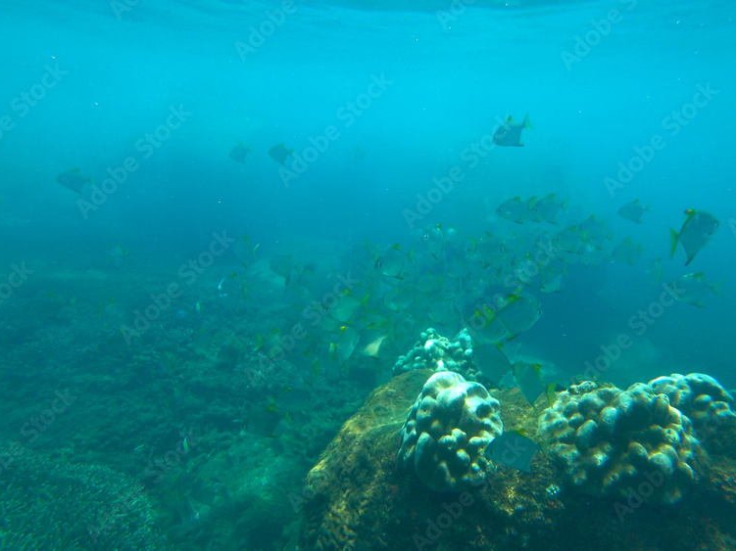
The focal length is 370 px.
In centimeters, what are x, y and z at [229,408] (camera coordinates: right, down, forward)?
(-270, 264, 761)

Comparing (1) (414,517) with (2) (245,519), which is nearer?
(1) (414,517)

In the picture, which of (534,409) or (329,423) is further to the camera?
(329,423)

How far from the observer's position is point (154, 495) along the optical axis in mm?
5927

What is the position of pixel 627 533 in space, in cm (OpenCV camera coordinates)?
(231, 229, 317)

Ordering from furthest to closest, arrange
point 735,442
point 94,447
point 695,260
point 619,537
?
point 695,260 → point 94,447 → point 735,442 → point 619,537

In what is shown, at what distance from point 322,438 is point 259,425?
7.61ft

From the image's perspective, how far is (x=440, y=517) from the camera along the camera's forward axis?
11.1 feet

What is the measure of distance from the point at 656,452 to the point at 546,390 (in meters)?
1.03

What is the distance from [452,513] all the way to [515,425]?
1.41 meters

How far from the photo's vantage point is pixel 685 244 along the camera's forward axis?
4.78 metres

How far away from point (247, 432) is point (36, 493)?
2914 mm

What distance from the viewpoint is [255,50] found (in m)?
37.7

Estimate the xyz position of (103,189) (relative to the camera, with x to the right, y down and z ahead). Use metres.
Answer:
(-17.94, -5.87, 26.87)

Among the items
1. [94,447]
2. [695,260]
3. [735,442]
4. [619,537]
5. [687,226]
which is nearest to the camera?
[619,537]

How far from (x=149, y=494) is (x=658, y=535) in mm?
6582

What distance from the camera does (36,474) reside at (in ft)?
20.1

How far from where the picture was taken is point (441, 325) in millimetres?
9872

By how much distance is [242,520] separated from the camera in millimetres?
5293

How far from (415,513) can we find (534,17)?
26.2m

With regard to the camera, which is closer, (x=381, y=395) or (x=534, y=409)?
(x=534, y=409)

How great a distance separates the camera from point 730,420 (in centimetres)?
381

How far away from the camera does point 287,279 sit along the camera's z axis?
808 centimetres
